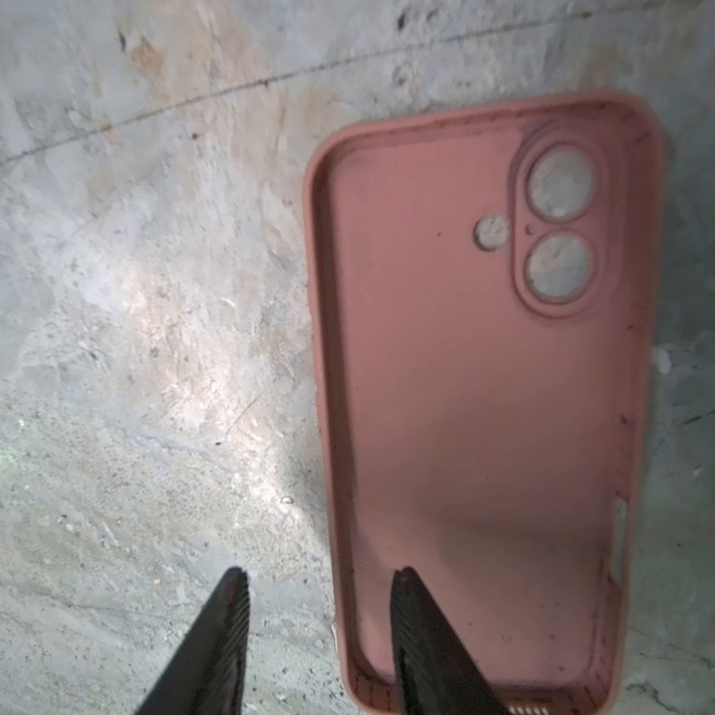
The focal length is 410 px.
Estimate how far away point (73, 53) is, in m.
0.102
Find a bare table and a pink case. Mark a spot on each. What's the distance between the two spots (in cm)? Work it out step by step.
Bare table: at (3, 377), depth: about 12.3 cm
Pink case: at (481, 409), depth: about 10.7 cm
Gap across the image: about 13.7 cm
Depth gap = 12.3 - 10.7 = 1.6 cm
Distance = sqrt(gap across the image^2 + depth gap^2) = sqrt(13.7^2 + 1.6^2) = 13.8 cm
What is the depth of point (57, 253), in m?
0.113
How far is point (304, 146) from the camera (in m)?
0.100
